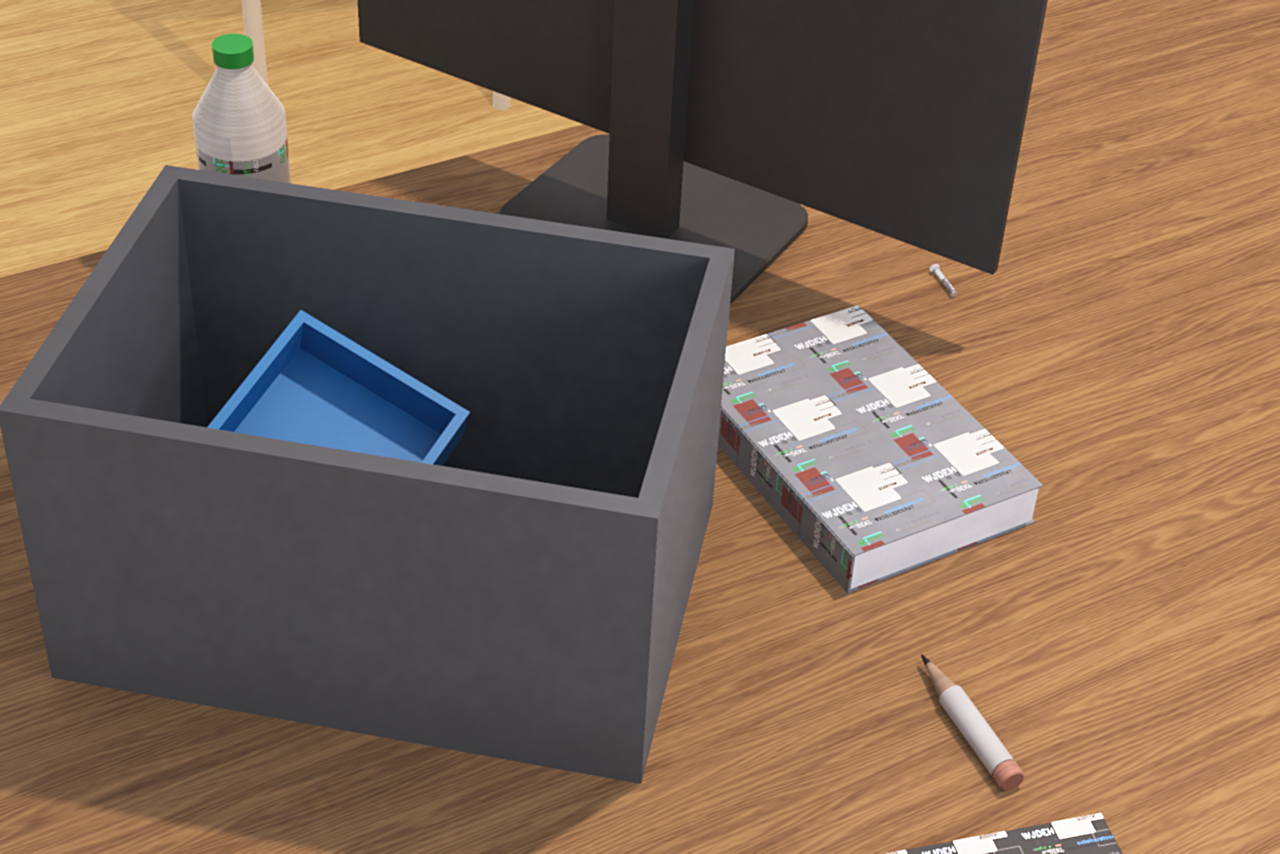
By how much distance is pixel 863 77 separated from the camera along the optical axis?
153.3cm

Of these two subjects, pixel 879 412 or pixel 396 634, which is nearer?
pixel 396 634

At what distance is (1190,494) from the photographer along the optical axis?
1496mm

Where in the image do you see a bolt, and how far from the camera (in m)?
(941, 277), 1.677 m

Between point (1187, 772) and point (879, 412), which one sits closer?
point (1187, 772)

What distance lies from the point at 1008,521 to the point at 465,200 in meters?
0.559

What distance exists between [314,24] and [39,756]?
7.929ft

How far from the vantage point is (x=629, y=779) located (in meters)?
1.269

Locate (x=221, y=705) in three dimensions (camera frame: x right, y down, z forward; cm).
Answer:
(-26.1, 17.4, 130.1)

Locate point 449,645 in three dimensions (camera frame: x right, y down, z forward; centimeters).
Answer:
(-11.2, 12.8, 122.5)

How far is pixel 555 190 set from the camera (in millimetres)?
1743

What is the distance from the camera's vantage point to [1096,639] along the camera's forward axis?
1.381 m

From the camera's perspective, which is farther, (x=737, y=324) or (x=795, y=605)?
(x=737, y=324)

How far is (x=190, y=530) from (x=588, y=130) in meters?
0.738

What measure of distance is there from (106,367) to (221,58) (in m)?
0.334

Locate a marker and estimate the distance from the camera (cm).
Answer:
[975,730], 129.4 cm

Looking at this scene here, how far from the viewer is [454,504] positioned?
115.2cm

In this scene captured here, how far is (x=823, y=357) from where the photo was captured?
1.543 metres

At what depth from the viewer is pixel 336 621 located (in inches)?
48.46
